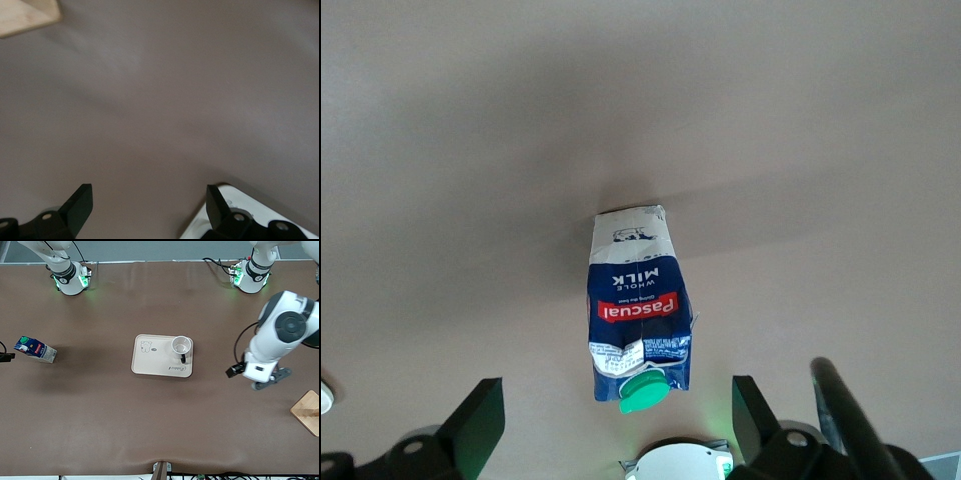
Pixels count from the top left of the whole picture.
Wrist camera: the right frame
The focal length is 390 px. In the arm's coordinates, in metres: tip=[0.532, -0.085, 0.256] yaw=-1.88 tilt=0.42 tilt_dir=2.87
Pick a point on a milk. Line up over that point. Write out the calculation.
Milk: pixel (637, 309)
Going straight down, the gripper lands at: (624, 168)
Gap right in the picture ≈ 0.009 m
Gap up in the picture ≈ -0.038 m
Picture right, in the arm's axes = (cos(yaw), sin(yaw)) = (cos(-1.88), sin(-1.88)) = (-0.304, -0.953)
Picture up, in the arm's axes = (-sin(yaw), cos(yaw)) = (0.953, -0.304)
Move = gap right · picture right + gap up · picture up = 0.009 · (-0.304, -0.953) + (-0.038) · (0.953, -0.304) = (-0.039, 0.003) m
Target = tip + move = (0.532, -0.085) + (-0.039, 0.003) = (0.493, -0.082) m
Length of the move = √((-0.039)² + 0.003²) = 0.039 m
Lined up to begin with (within 0.02 m)? 0.039 ≥ 0.02, so no
